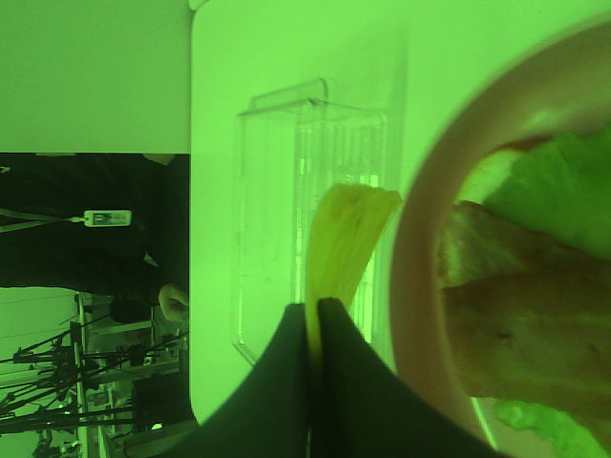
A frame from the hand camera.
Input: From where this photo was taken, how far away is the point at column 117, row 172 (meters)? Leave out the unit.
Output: 1.57
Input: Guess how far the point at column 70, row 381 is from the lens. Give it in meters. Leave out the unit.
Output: 5.01
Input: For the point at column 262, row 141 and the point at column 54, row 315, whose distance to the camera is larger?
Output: point at column 54, row 315
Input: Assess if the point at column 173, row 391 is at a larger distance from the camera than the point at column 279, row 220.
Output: yes
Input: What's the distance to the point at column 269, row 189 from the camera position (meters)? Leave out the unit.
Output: 0.46
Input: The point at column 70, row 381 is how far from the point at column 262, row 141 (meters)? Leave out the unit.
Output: 5.15
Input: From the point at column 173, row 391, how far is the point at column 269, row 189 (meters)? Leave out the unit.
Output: 3.99
